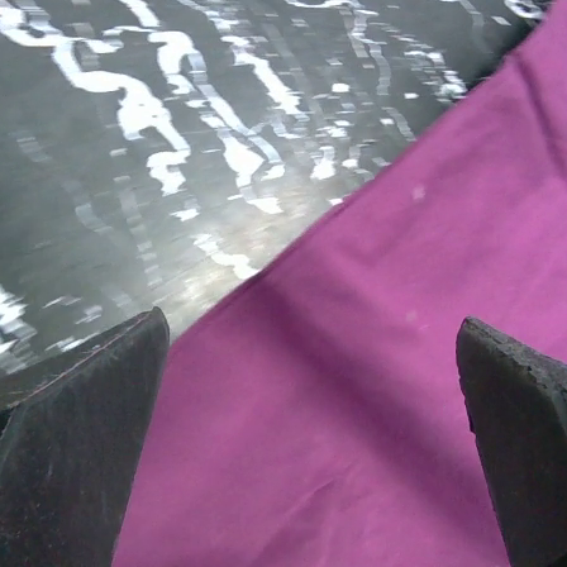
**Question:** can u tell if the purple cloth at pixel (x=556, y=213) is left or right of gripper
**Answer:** Confirmed: right.

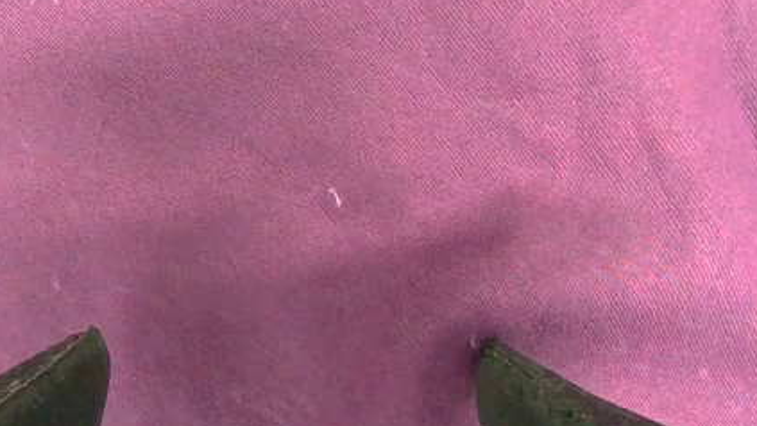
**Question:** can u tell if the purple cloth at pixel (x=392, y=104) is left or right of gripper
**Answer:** Confirmed: right.

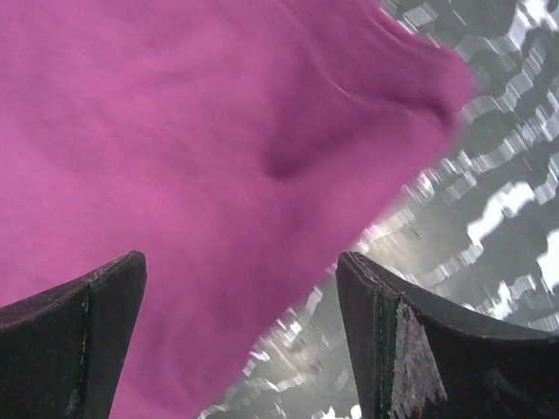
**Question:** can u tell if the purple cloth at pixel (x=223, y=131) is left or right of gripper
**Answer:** Confirmed: left.

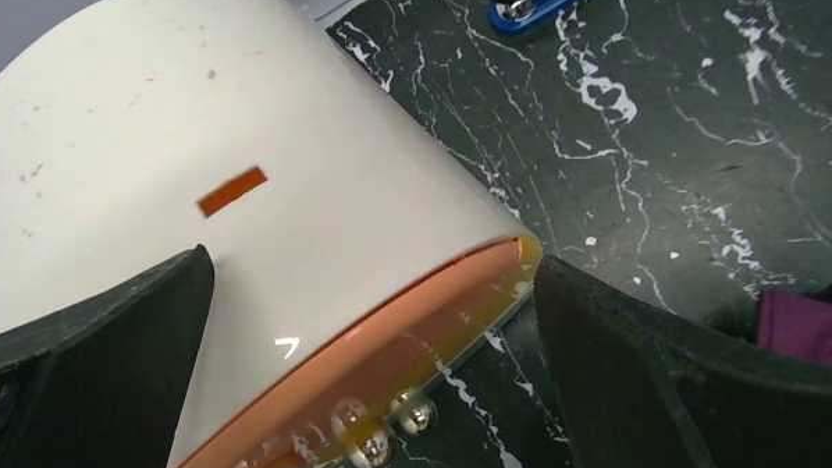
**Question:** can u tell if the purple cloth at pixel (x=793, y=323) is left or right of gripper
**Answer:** Confirmed: right.

